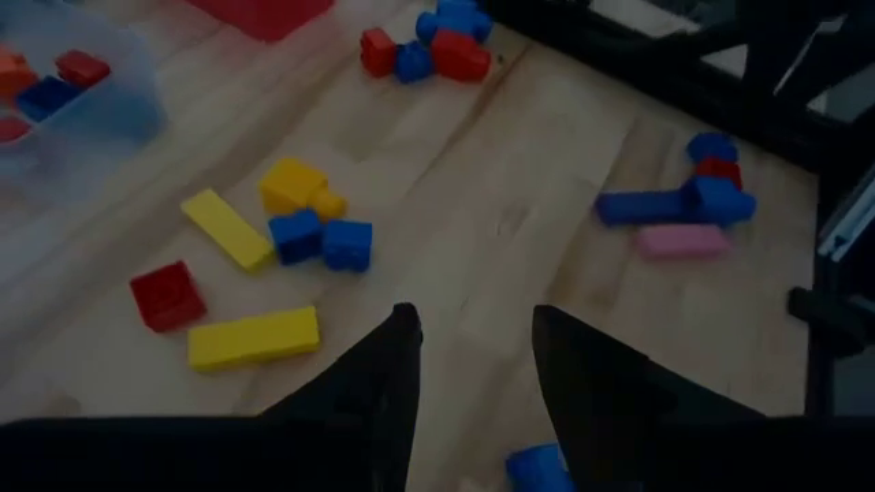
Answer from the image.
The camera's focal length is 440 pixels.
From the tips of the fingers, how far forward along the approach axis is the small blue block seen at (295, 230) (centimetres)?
18.2 centimetres
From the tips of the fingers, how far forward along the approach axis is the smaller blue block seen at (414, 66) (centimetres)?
35.7 centimetres
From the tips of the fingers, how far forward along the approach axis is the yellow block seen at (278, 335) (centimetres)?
14.0 centimetres
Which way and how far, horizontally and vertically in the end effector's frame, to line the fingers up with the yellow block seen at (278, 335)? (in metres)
0.110 metres to the left and 0.087 metres down
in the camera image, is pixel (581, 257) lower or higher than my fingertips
higher
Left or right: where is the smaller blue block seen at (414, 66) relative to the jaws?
left
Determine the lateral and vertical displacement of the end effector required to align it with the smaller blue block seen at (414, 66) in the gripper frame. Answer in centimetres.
3.6 centimetres to the left and 7.6 centimetres up
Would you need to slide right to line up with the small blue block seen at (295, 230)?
no
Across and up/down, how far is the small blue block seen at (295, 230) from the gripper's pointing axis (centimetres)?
10.6 centimetres to the left and 3.2 centimetres down
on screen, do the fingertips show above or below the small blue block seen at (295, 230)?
below
